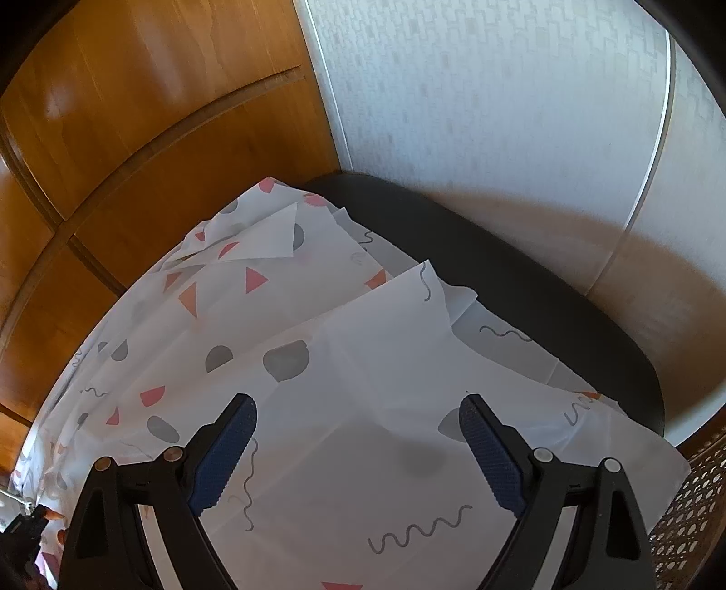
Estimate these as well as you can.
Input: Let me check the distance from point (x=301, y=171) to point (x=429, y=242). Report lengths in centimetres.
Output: roughly 24.8 cm
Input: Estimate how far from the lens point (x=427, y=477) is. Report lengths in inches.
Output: Somewhere near 6.1 in.
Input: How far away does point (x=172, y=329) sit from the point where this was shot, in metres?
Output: 0.240 m, roughly.
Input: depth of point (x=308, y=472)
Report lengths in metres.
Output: Point (x=308, y=472) sits about 0.168 m away.
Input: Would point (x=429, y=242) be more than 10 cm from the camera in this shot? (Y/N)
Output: Y
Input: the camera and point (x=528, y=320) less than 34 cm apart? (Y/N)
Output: Y
